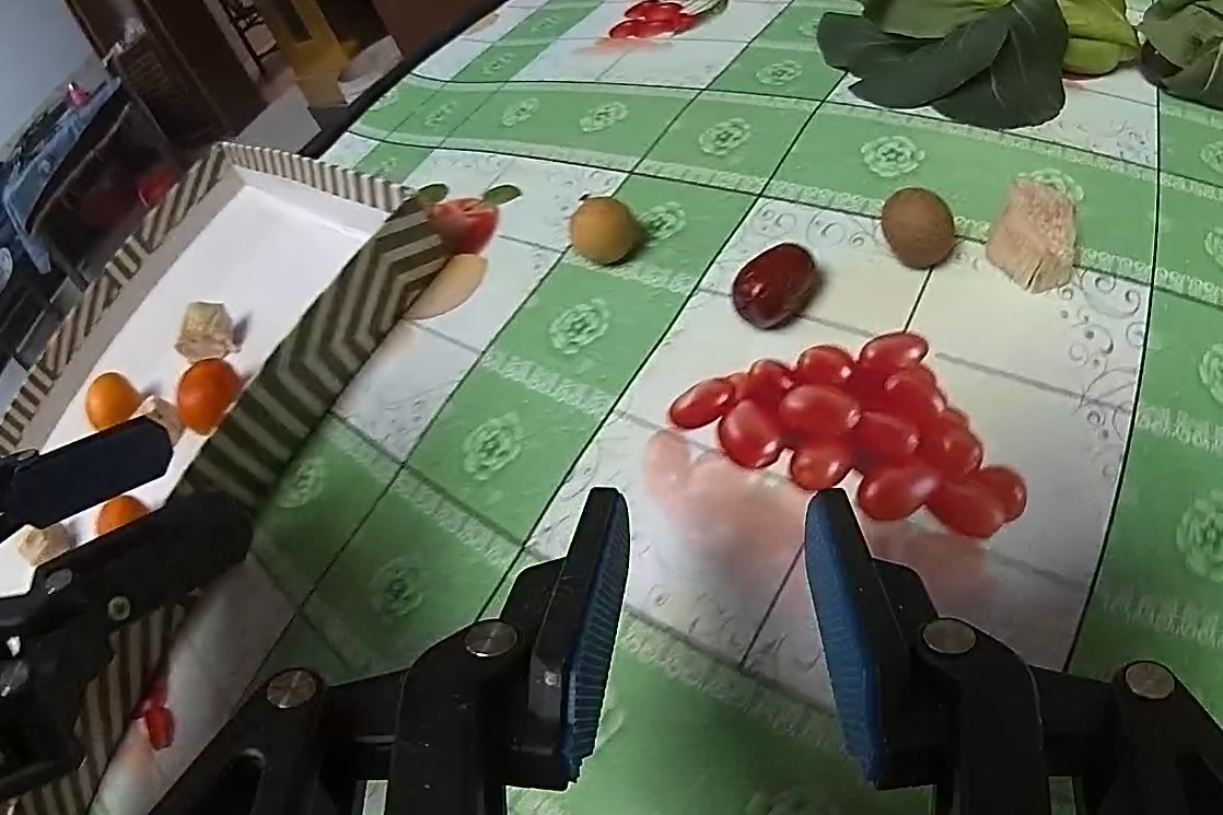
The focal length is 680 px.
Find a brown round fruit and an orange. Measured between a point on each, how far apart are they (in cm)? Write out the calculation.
Brown round fruit: pixel (916, 221), depth ≈ 18.6 cm
Orange: pixel (210, 384), depth ≈ 21.7 cm
Offset across the image ≈ 26.3 cm
Depth offset = 21.7 − 18.6 = 3.1 cm
Distance = √(offset across the image² + depth offset²) = √(26.3² + 3.1²) = 26.5 cm
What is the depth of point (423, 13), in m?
1.394
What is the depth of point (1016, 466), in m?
0.152
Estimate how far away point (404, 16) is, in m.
1.424
